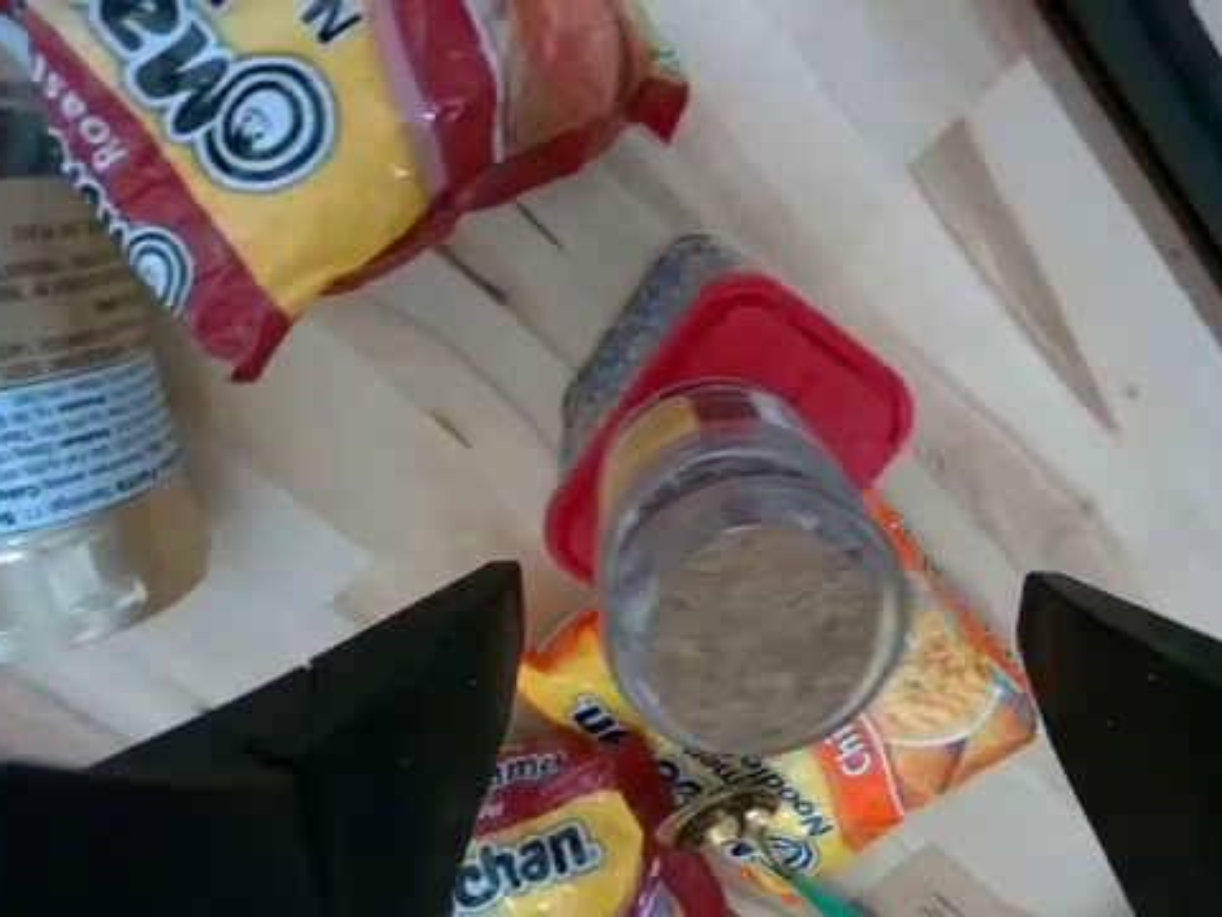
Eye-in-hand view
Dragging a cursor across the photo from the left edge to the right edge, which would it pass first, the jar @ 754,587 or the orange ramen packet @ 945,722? The jar.
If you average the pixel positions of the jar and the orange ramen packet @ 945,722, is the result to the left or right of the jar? Right.
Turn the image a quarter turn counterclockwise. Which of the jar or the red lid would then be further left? The red lid.
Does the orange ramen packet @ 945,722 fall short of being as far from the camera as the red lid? No.
